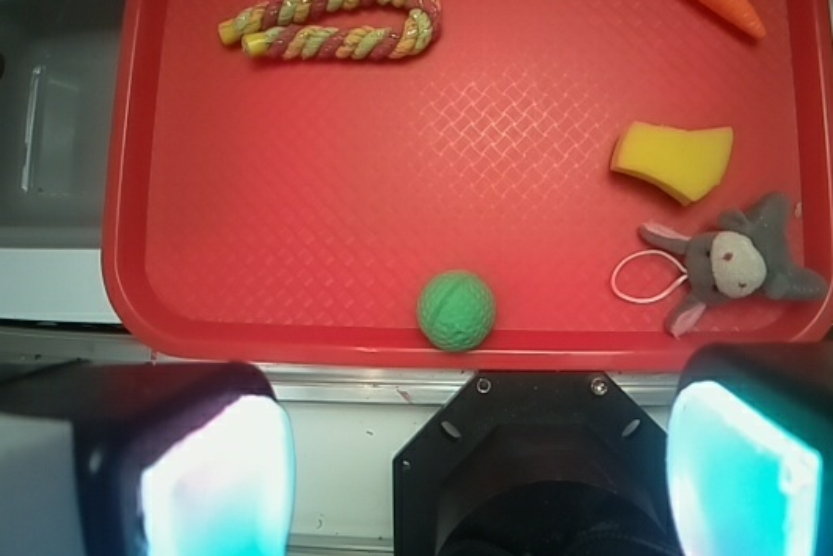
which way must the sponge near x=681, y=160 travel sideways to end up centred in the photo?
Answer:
Left
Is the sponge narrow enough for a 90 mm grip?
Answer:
Yes
